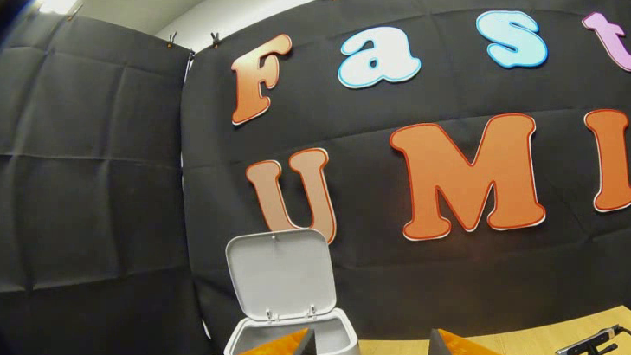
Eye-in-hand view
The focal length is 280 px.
Q: Quick one: the spot at pixel (x=299, y=325) nearer the lens than the spot at pixel (x=173, y=287)? Answer yes or no.
A: Yes
Q: How far is the spot at pixel (x=471, y=56) from me, looking through this camera?
A: 0.604 m
Q: Checking: how far is the spot at pixel (x=503, y=9) from the spot at pixel (x=306, y=190)?
A: 0.898 m
Q: Can you tell how far the spot at pixel (x=486, y=307) is from the camera?
A: 0.584 m
Q: Camera distance of the spot at pixel (x=503, y=9)?
A: 0.547 m
